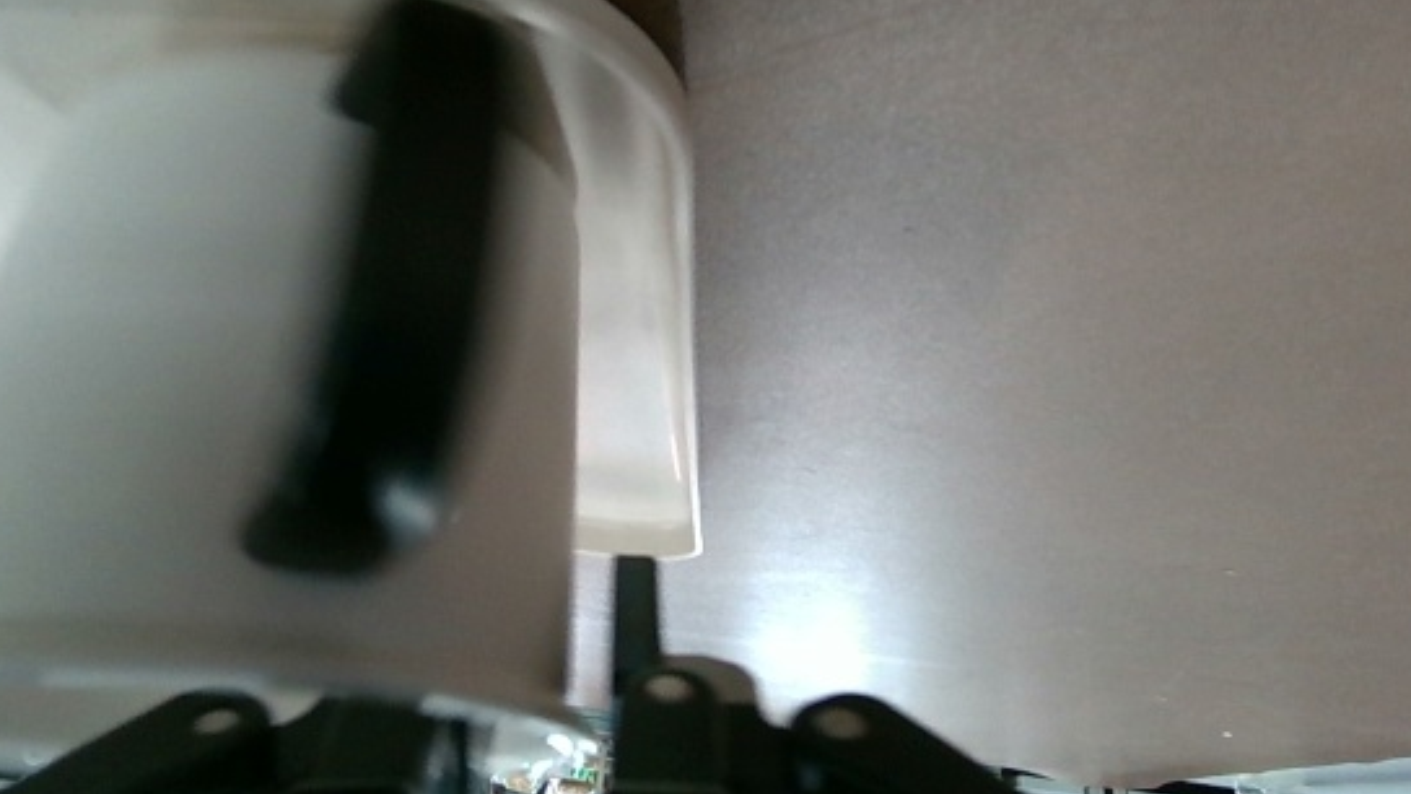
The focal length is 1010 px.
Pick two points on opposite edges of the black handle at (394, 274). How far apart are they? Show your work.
Real size: about 7.3 cm
Edge pixels: (333, 572), (450, 6)
Apparent size = sqrt((450 - 333)^2 + (572 - 6)^2) = 578 px
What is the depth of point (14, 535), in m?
0.105
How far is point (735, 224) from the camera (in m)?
0.183
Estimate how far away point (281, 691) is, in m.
0.099
